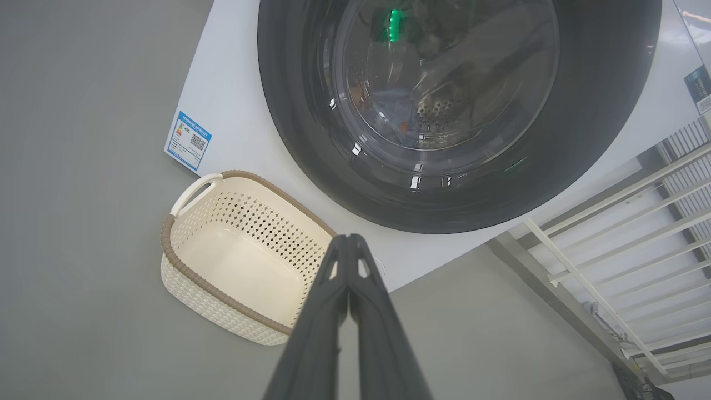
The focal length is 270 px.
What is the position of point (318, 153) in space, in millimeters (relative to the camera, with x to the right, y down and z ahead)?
(-57, -61, 413)

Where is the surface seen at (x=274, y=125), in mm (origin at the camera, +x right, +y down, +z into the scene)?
(-121, -103, 406)

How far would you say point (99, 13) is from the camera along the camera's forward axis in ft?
1.914

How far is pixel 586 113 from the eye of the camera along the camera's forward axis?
315mm

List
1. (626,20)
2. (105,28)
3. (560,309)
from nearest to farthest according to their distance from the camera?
(626,20), (105,28), (560,309)

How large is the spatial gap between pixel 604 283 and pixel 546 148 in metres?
1.717

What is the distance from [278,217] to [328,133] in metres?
0.212

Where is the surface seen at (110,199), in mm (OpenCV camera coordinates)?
(-400, 9, 428)

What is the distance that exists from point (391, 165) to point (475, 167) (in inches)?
4.95

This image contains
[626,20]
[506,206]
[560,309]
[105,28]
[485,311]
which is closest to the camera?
[626,20]

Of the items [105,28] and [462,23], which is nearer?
[462,23]

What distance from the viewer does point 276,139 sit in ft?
1.484

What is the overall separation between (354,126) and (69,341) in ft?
1.513

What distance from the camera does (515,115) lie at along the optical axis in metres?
0.369

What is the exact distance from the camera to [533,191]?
0.376 metres

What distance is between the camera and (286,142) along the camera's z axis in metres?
0.413

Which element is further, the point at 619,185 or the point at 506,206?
the point at 619,185

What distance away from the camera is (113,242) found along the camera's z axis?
1.301ft

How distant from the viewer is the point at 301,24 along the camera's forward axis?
329mm

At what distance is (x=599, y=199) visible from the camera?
1.258 metres

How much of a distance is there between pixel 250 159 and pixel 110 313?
296mm

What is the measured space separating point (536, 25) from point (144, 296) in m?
0.628

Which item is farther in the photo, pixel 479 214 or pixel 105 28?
pixel 105 28
